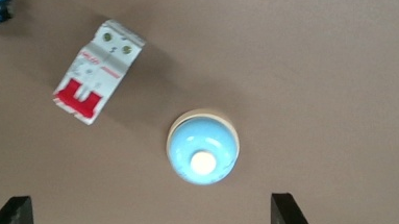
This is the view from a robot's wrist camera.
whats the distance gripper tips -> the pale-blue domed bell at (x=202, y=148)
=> 17.0 centimetres
